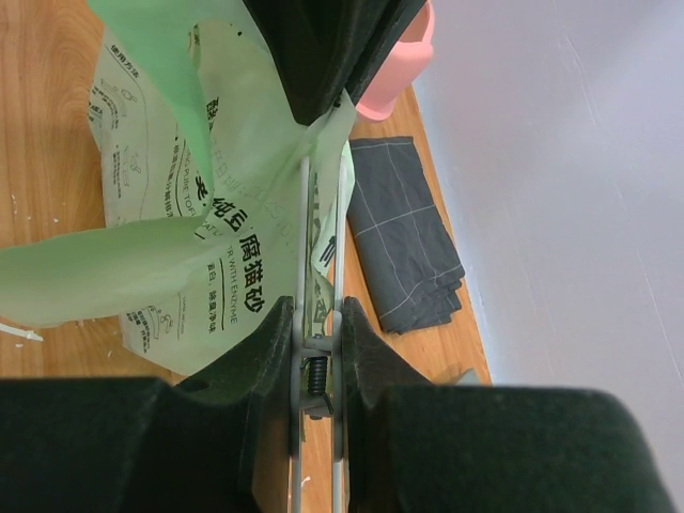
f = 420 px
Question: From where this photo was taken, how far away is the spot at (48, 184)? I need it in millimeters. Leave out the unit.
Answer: 275

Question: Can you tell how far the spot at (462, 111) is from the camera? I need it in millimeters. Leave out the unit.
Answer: 699

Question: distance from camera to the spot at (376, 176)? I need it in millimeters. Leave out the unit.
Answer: 524

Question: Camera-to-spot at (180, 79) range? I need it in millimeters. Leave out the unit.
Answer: 133

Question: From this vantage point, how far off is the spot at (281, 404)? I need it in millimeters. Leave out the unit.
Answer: 88

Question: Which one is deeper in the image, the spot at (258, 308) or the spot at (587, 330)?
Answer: spot at (587, 330)

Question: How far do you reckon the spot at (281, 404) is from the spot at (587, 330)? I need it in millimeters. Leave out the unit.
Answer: 622

